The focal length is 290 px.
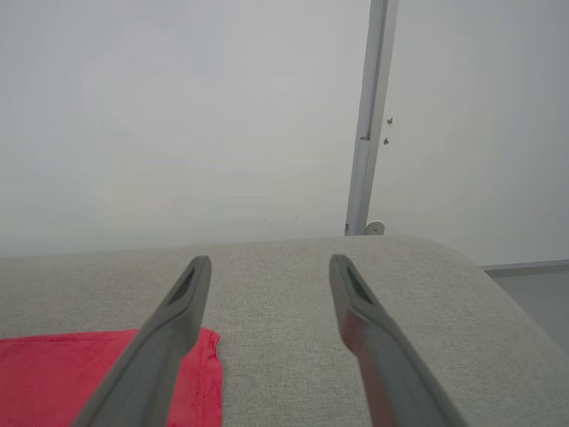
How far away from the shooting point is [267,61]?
448 millimetres

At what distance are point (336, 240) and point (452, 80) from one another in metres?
0.396

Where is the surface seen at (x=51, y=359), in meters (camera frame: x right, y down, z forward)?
(-0.203, 0.128, 0.236)

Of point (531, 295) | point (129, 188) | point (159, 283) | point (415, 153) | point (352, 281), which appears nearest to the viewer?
point (352, 281)

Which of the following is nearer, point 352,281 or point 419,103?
point 352,281

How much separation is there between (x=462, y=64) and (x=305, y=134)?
12.69 inches

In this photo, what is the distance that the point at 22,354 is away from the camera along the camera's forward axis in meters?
0.239

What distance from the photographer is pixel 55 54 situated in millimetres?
391

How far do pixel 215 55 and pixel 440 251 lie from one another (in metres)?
0.431

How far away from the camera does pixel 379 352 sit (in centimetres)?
7.2

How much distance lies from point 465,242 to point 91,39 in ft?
2.859

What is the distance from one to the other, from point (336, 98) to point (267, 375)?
0.423 meters

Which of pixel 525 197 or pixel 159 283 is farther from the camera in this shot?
pixel 525 197

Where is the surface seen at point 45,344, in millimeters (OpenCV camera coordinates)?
(-218, 120, 247)

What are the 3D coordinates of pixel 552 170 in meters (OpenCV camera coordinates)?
(0.607, -0.097, 0.682)

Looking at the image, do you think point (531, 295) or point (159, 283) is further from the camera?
point (531, 295)

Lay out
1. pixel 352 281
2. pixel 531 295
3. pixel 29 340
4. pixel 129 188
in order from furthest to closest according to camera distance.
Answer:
1. pixel 531 295
2. pixel 129 188
3. pixel 29 340
4. pixel 352 281

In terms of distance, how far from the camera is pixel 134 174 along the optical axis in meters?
0.495

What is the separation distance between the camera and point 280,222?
0.585 metres

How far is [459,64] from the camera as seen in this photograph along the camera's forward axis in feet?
1.795

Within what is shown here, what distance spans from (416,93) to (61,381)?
25.88 inches

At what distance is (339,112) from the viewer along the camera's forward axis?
503 millimetres

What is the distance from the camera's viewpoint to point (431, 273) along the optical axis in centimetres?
37.1
